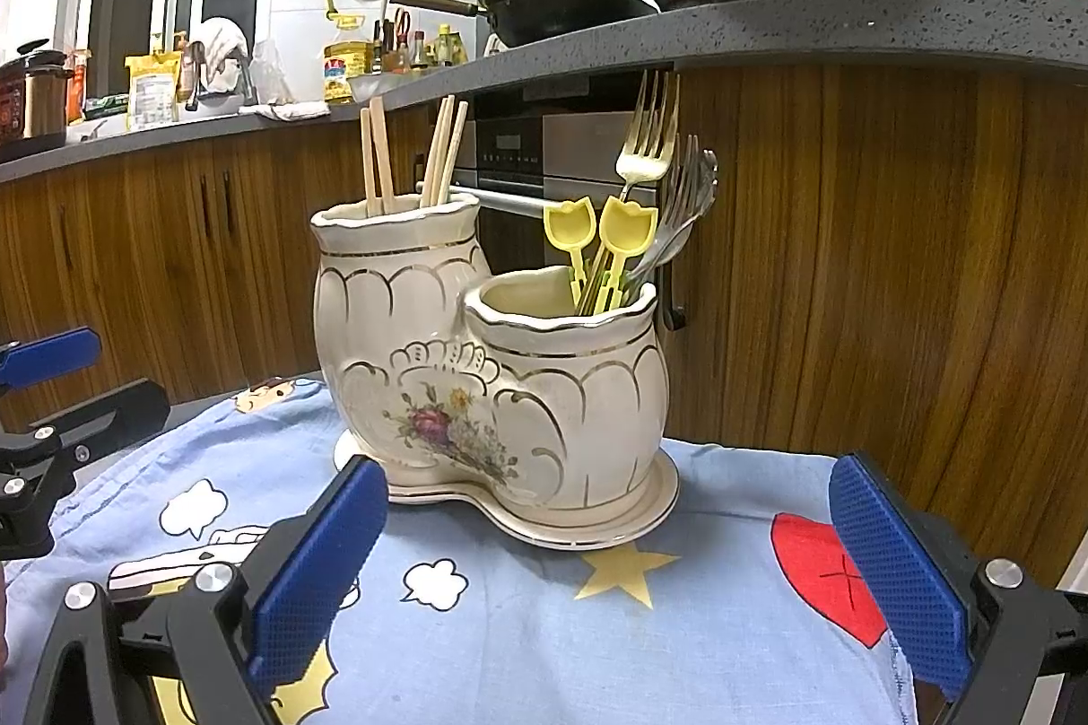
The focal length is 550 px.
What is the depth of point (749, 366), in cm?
46.6
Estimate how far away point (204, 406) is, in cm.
115.1
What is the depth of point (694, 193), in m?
0.233
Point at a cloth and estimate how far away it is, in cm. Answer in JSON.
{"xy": [691, 702], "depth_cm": 15.9}
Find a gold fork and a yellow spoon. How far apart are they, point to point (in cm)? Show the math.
Gold fork: pixel (647, 151), depth ≈ 27.3 cm
Yellow spoon: pixel (567, 220), depth ≈ 26.4 cm
Gap across the image ≈ 5.4 cm
Depth gap = 27.3 - 26.4 = 0.9 cm
Straight-line distance = √(gap across the image² + depth gap²) = √(5.4² + 0.9²) = 5.5 cm
